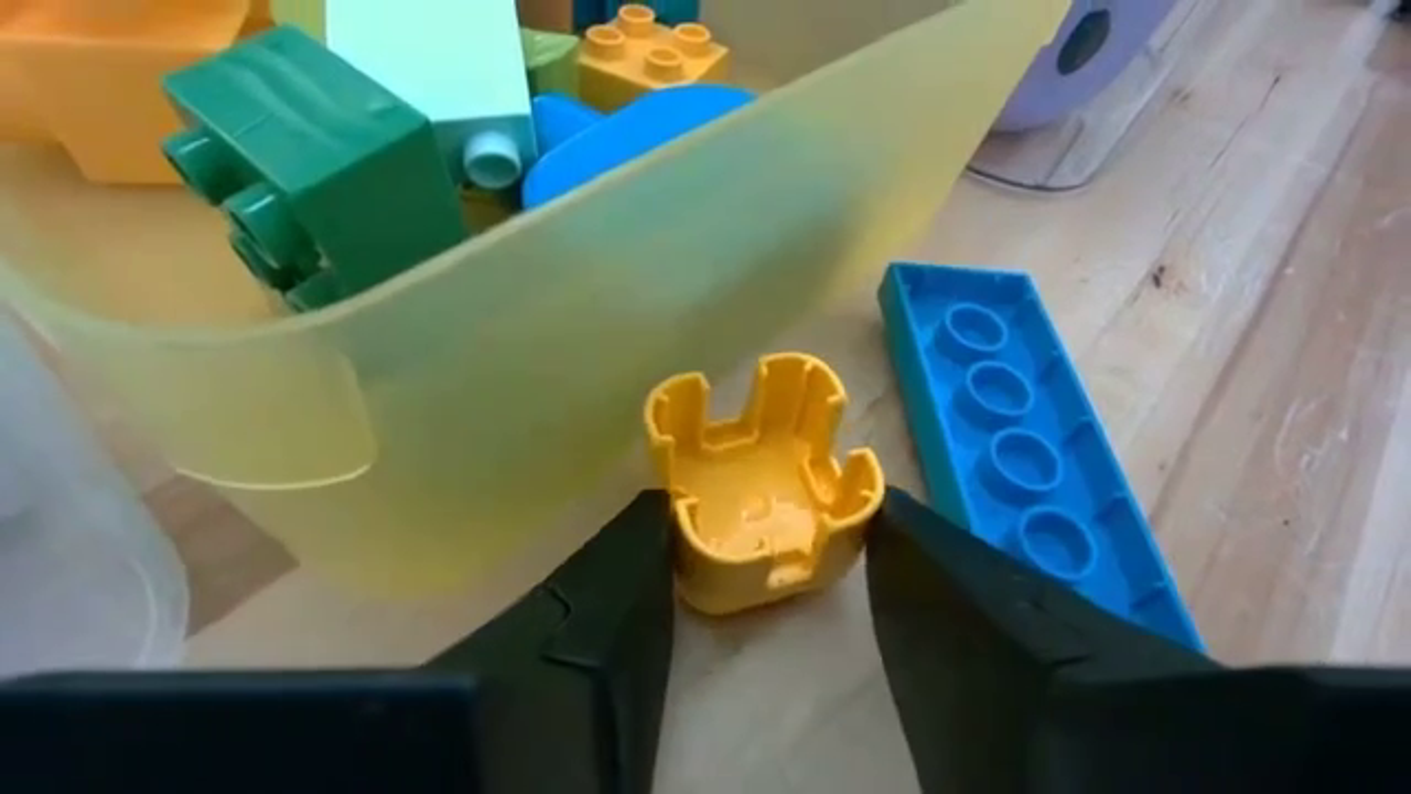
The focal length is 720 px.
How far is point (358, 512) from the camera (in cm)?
7.8
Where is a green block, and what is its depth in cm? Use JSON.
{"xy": [298, 135], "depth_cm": 8.7}
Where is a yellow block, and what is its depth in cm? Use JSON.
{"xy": [763, 479], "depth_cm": 11.2}
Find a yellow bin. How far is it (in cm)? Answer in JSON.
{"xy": [596, 331], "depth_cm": 8.7}
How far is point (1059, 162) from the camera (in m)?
0.216
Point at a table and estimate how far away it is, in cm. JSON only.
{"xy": [1304, 420], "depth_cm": 16.2}
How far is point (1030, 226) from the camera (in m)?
0.196
